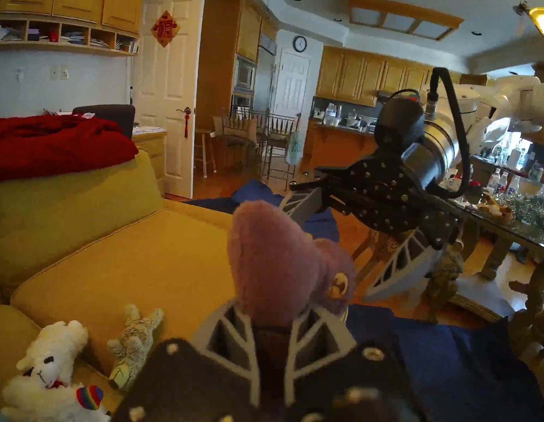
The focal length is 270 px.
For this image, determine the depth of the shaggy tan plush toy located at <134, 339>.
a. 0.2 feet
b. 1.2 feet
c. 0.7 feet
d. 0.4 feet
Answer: b. 1.2 feet
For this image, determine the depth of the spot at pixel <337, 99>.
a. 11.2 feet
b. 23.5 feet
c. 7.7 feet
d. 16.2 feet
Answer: d. 16.2 feet
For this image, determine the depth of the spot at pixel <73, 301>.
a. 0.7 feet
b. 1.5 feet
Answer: b. 1.5 feet
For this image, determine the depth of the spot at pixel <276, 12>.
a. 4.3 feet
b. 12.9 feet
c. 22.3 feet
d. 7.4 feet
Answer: b. 12.9 feet
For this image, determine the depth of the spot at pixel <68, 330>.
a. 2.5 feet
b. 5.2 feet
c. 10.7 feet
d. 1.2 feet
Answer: d. 1.2 feet
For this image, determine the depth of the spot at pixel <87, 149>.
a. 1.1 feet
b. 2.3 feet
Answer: b. 2.3 feet
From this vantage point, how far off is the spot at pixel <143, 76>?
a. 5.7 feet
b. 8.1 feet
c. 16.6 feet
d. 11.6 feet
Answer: b. 8.1 feet
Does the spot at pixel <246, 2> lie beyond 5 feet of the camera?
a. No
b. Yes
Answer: b. Yes
